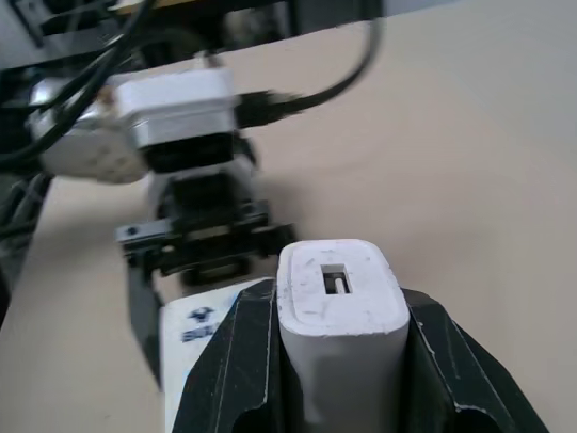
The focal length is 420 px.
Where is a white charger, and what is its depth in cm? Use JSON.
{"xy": [342, 309], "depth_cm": 7.0}
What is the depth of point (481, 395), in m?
0.06
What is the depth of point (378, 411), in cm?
7.3
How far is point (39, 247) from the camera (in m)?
0.32
